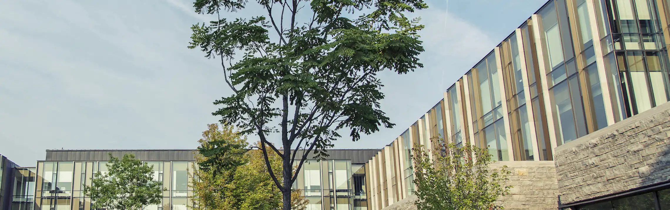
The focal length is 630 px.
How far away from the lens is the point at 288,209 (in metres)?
19.1

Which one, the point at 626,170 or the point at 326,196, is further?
the point at 326,196

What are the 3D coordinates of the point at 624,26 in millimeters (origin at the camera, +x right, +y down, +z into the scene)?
(10837, -2944, 23391)

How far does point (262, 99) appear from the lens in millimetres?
19828

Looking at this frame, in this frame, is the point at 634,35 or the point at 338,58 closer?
the point at 338,58

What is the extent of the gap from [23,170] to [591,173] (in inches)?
2333

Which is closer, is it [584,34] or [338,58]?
[338,58]

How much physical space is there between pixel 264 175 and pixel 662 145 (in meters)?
29.9

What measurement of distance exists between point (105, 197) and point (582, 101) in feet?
110

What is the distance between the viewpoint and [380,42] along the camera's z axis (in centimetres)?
1898

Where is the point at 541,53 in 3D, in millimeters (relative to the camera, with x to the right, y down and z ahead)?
(9423, -2347, 28562)

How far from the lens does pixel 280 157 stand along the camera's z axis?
4794 cm

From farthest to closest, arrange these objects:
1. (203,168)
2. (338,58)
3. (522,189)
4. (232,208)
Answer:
1. (232,208)
2. (522,189)
3. (203,168)
4. (338,58)

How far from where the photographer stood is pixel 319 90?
1830 centimetres

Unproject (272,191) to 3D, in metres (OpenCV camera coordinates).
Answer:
(-4.53, 6.24, 45.38)

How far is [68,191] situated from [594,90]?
55.3 metres

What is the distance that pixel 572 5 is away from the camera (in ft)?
86.1

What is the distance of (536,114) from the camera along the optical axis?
2888 cm

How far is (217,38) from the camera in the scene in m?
20.3

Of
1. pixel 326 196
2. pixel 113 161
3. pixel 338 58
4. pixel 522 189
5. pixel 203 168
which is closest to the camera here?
pixel 338 58

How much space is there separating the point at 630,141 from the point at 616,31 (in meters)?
4.94

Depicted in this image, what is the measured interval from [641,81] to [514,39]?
30.0 feet

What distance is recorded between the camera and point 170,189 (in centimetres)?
6512
